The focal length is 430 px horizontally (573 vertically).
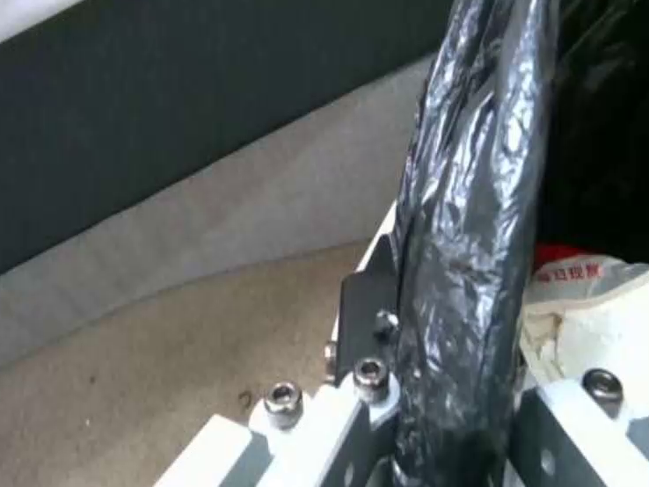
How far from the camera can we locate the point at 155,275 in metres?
0.51

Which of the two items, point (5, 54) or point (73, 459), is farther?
point (73, 459)

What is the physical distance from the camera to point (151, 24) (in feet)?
0.89

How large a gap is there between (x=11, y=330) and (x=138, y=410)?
7.00 inches

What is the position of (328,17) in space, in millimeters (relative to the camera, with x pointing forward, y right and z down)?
(308, 3, -120)

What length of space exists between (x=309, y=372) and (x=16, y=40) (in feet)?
0.97

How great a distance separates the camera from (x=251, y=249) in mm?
495

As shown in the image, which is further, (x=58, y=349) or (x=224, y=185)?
(x=58, y=349)

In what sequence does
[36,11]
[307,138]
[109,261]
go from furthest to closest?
[109,261], [307,138], [36,11]

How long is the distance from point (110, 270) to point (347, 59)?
0.33 metres

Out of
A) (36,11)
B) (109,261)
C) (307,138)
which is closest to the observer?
(36,11)

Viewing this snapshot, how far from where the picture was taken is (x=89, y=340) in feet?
1.71

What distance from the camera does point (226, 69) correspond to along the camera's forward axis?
0.30 m

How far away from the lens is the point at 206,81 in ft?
1.00

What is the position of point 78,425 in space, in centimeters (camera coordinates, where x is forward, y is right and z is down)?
(46.6, -26.5, 14.8)

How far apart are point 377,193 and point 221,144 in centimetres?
17.2

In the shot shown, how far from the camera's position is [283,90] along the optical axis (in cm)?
32.9

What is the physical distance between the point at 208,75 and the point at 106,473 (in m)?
0.32

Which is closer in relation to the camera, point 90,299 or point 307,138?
point 307,138

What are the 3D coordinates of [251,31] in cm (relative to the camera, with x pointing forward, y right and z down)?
(29.5, -4.9, -10.7)

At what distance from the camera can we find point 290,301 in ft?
1.56

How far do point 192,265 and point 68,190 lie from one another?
0.647ft

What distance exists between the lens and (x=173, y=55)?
0.29 meters
